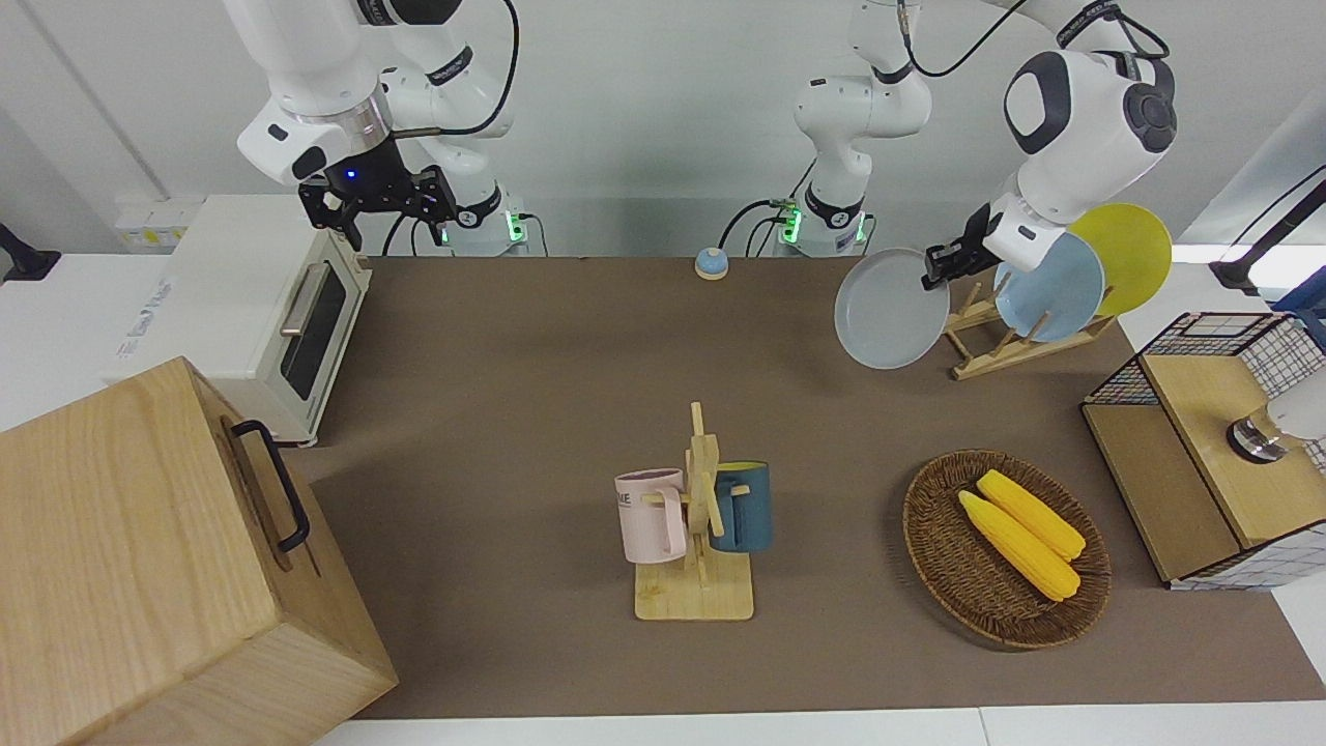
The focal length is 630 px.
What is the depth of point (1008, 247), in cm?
72.5
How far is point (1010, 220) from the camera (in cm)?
72.8
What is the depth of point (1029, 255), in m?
0.725
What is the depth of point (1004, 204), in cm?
73.9
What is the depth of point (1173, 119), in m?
0.622
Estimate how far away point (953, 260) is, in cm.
84.6
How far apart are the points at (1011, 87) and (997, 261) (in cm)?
20.6
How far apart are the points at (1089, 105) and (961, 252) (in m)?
0.219
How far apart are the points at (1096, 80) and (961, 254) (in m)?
0.236
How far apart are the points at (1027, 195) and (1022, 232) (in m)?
0.041
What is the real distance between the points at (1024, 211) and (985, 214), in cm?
6.1
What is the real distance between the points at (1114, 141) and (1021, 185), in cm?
10.5
